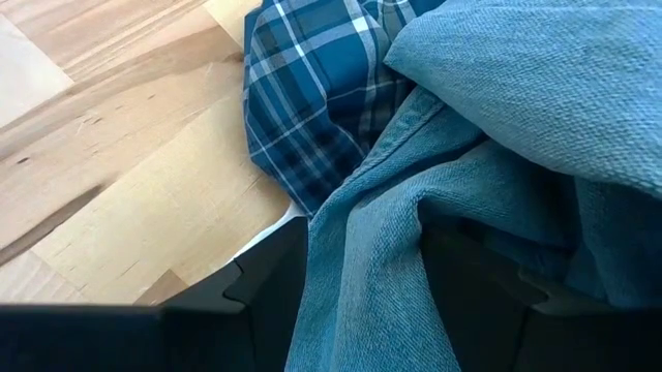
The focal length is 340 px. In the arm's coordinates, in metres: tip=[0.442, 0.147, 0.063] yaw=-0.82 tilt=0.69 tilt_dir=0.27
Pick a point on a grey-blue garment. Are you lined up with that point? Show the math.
Grey-blue garment: at (434, 186)
Where the gripper would land if lowered straight down: (364, 243)
Offset right in the image: about 0.018 m
Offset up in the image: about 0.018 m
Image right, in the arm's axes = (cos(yaw), sin(yaw)) = (cos(-0.82), sin(-0.82)) = (0.682, -0.731)
Image up, in the arm's axes = (-sin(yaw), cos(yaw)) = (0.731, 0.682)
Move = offset right * image right + offset up * image up = 0.018 * (0.682, -0.731) + 0.018 * (0.731, 0.682) = (0.025, -0.001) m
Goal = tip + move = (0.442, 0.147) + (0.025, -0.001) = (0.467, 0.146) m
Length of the move = sqrt(0.025^2 + (-0.001)^2) = 0.025 m
Lined up (within 0.02 m)? 0.025 >= 0.02, so no
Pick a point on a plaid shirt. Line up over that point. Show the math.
Plaid shirt: at (311, 94)
Where the gripper would land if lowered straight down: (364, 243)
Offset right in the image: about -0.013 m
Offset up in the image: about 0.060 m
Image right, in the arm's axes = (cos(yaw), sin(yaw)) = (cos(-0.82), sin(-0.82)) = (0.682, -0.731)
Image up, in the arm's axes = (-sin(yaw), cos(yaw)) = (0.731, 0.682)
Move = offset right * image right + offset up * image up = -0.013 * (0.682, -0.731) + 0.060 * (0.731, 0.682) = (0.035, 0.050) m
Goal = tip + move = (0.442, 0.147) + (0.035, 0.050) = (0.477, 0.197) m
Length of the move = sqrt(0.035^2 + 0.050^2) = 0.061 m
Lined up before the move (within 0.02 m)? 0.061 >= 0.02, so no
